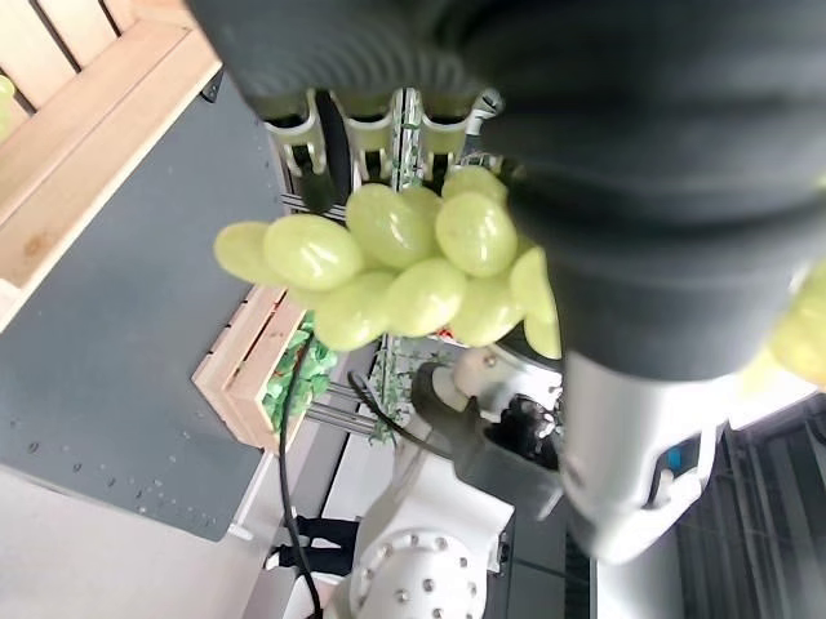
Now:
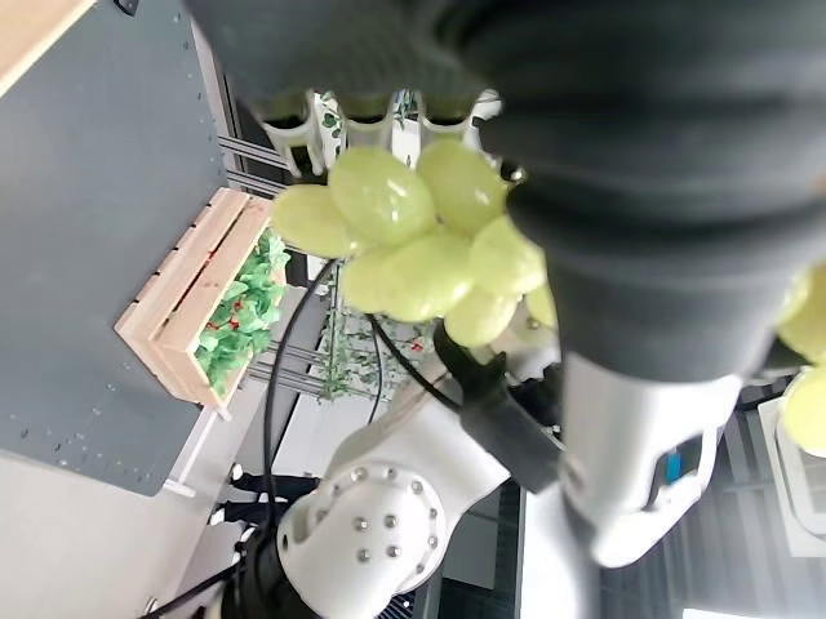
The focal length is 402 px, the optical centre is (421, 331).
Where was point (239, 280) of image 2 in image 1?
[301, 328]
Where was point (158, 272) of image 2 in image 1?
[229, 325]
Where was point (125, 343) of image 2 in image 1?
[200, 393]
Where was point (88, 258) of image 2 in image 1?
[171, 316]
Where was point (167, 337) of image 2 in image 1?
[237, 386]
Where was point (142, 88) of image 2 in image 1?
[220, 162]
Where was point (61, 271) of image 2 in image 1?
[149, 329]
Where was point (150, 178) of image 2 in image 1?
hidden
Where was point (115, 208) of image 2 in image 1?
[195, 269]
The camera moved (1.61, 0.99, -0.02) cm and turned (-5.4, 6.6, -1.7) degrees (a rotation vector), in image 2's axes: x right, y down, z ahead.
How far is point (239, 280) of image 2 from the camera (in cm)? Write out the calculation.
Same point in image 1: (301, 328)
Lens distortion: small
Without the rotation = (301, 328) rotated by (5.4, -6.6, 1.7) degrees = (248, 285)
Disparity in x = 248 - 239 = 9 px, too small to triangulate
Depth ≈ 80.1 cm
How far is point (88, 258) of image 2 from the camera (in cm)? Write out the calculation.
Same point in image 1: (171, 316)
Lens distortion: small
Without the rotation = (171, 316) rotated by (5.4, -6.6, 1.7) degrees = (100, 266)
Disparity in x = 100 - 88 = 12 px
Pixels from centre = 100 - 421 = -321 px
Depth = (focal length * move right - pixels from centre * move ahead) / disparity = (402 * 1.61 - (-321) * (-0.02)) / 12 = (647.22 - 6.42) / 12 = 640.8 / 12 = 53.4 cm
